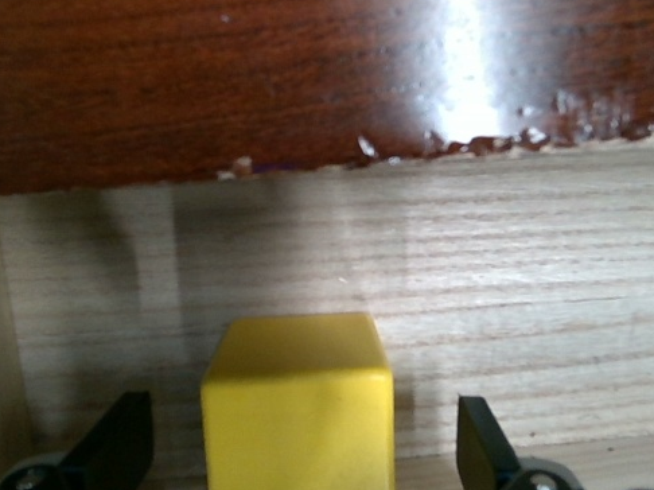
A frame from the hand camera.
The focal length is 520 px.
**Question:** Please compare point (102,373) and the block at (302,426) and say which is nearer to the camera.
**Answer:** The block at (302,426).

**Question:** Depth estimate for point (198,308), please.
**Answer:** Roughly 0.177 metres.

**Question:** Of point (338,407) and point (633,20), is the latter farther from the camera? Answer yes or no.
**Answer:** No.

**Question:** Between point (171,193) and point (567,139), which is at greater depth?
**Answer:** Point (171,193).

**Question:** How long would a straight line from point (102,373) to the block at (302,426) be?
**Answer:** Roughly 0.083 metres.

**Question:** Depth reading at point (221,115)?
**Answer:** Roughly 0.081 metres.

